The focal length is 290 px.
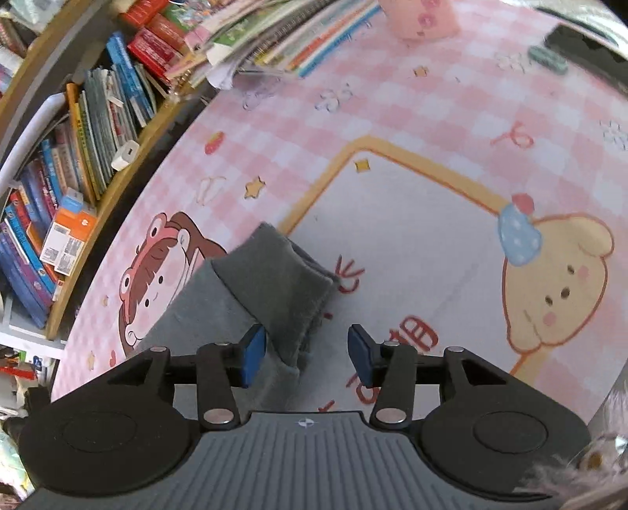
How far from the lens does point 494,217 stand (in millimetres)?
154

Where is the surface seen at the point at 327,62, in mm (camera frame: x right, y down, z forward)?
(27, -240, 294)

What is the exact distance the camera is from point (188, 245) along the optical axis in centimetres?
30.0

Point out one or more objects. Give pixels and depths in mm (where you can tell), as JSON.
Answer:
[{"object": "cartoon desk mat", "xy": [412, 235], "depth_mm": 180}, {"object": "pink box", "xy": [420, 15]}]

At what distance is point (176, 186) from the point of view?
0.366 m

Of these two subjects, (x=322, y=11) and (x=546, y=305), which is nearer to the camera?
(x=546, y=305)

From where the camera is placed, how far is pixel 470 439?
4.4 centimetres

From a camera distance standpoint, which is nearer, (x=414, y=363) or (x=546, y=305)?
(x=414, y=363)

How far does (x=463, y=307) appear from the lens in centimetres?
15.0

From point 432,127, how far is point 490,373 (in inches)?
7.63

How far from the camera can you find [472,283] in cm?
15.1

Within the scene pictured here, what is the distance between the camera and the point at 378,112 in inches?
9.01

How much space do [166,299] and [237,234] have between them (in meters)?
0.115

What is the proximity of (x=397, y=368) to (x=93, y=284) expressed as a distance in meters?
0.556

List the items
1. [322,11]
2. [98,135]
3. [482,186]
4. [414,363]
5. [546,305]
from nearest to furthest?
[414,363], [546,305], [482,186], [322,11], [98,135]

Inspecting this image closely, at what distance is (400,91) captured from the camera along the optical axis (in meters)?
0.224

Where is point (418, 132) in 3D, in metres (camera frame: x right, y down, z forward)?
(0.090, -0.102, 0.202)

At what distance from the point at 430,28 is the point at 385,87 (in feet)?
0.321
